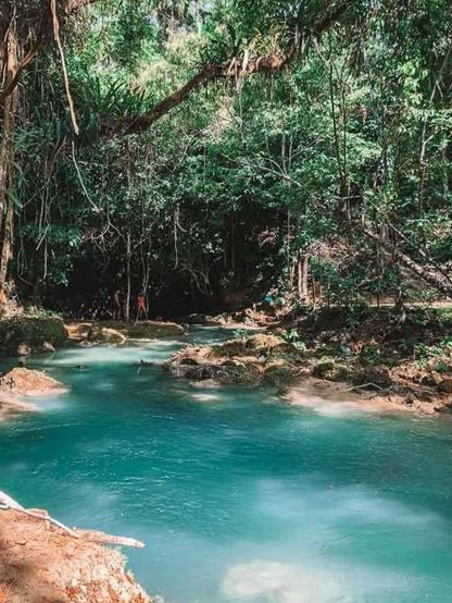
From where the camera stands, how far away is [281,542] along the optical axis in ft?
12.0

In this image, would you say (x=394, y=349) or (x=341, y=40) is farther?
(x=394, y=349)

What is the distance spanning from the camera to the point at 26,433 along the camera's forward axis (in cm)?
581

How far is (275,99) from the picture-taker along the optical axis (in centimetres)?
1131

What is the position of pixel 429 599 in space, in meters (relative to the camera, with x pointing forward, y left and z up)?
(3.04, -1.09, -1.59)

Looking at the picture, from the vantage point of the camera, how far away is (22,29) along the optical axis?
459 centimetres

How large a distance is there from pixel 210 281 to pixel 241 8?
11262 millimetres

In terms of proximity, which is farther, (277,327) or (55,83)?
(277,327)

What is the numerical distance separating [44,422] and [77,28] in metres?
4.20

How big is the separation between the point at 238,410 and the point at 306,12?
4.51 metres

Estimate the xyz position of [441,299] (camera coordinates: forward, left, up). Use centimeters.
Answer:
(1196, -453, 3)

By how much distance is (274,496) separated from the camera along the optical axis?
439 cm

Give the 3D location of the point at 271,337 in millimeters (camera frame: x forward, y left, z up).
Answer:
(10825, -855, -690)

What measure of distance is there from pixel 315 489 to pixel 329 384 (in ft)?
11.8

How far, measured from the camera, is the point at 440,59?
29.6ft

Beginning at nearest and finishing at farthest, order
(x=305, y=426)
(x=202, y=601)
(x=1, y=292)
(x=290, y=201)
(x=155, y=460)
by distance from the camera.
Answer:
(x=202, y=601) → (x=1, y=292) → (x=155, y=460) → (x=305, y=426) → (x=290, y=201)

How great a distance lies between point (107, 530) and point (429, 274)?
22.6 feet

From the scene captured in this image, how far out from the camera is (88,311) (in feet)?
58.3

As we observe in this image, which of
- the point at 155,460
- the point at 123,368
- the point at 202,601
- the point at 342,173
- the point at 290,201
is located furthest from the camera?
the point at 290,201

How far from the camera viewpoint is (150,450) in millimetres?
5471

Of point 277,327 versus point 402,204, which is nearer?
point 402,204

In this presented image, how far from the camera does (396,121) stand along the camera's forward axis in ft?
28.7

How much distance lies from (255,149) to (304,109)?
1747mm
